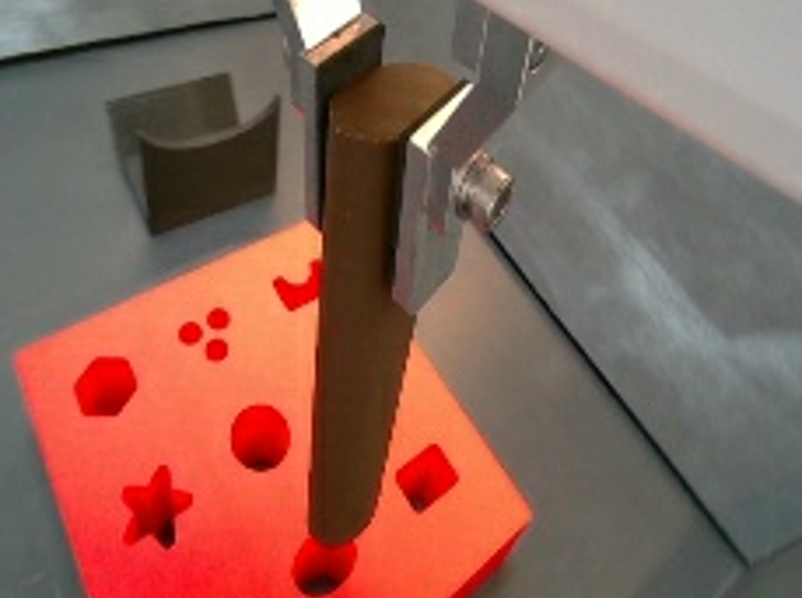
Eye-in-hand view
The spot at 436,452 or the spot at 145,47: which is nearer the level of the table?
the spot at 145,47

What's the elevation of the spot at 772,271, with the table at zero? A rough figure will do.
0.09m

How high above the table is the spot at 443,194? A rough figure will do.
0.26m

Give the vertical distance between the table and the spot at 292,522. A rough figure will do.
0.05m

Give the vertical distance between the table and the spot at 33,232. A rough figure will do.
0.00m

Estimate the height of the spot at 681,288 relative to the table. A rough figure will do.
0.06m

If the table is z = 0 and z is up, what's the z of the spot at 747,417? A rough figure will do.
0.04m

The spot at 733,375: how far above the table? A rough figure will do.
0.05m

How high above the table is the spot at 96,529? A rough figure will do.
0.05m

